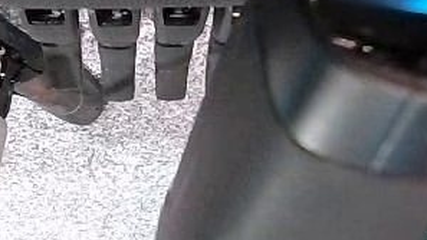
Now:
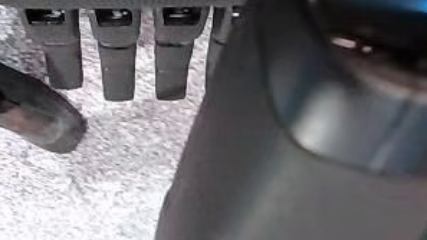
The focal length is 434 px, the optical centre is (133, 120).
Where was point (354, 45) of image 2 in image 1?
on the gripper
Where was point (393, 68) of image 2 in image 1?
on the gripper
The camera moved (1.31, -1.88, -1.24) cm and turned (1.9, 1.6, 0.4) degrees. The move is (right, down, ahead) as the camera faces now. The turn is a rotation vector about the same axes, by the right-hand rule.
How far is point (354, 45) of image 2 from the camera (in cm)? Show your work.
Match in image 1: it moves with the camera, so can't triangulate
Depth by eye ~ 4.7 cm
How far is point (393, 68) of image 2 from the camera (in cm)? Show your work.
Match in image 1: it moves with the camera, so can't triangulate
Depth by eye ~ 4.2 cm
